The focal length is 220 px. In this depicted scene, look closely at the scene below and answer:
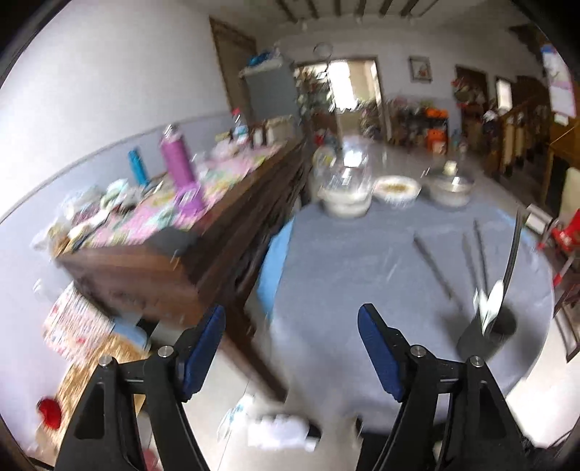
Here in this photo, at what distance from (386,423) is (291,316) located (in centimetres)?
27.4

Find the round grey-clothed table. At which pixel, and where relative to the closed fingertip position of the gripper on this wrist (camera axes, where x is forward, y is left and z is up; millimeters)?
(363, 261), offset (374, -174, 4)

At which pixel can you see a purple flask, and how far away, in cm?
(181, 170), 45.6 cm

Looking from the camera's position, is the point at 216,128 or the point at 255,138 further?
the point at 216,128

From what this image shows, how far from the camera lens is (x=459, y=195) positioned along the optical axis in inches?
22.53

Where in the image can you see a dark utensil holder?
(486,335)

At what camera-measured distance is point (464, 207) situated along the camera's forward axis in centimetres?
61.3

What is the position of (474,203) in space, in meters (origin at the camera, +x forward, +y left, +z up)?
(0.623, -0.715, 0.176)

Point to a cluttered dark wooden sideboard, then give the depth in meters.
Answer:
(174, 232), 0.342 meters

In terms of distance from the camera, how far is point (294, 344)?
1.217ft

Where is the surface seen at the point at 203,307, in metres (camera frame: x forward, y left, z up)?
(0.350, 0.145, -0.099)

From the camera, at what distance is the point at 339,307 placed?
41.2 cm

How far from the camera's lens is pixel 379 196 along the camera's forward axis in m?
0.734

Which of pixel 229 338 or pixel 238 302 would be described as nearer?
pixel 229 338

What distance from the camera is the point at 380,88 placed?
3380 mm

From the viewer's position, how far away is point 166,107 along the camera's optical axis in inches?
50.28

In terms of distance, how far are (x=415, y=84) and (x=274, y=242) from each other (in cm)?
488.0

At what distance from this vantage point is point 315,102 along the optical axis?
12.773 ft

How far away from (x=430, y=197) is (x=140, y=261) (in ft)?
2.862

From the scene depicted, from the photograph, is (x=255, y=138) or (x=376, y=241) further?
(x=255, y=138)

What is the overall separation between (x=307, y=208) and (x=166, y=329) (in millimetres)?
1162
